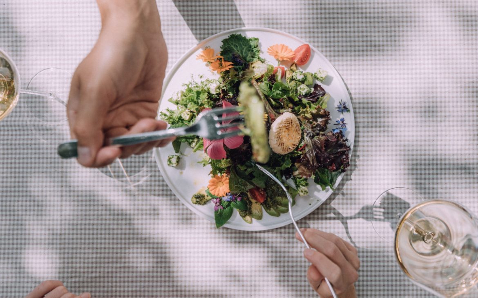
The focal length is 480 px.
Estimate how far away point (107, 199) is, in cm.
68.5
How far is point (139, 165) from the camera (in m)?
0.680
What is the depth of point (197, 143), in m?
0.646
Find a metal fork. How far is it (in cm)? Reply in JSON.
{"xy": [199, 129], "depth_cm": 51.0}
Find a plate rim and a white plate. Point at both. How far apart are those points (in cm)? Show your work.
Plate rim: pixel (169, 79), depth ≈ 65.3 cm
White plate: pixel (199, 174), depth ≈ 66.0 cm
Offset across the image ≈ 13.4 cm
Depth offset = 66.0 − 65.3 = 0.7 cm
Total distance = √(offset across the image² + depth offset²) = √(13.4² + 0.7²) = 13.4 cm
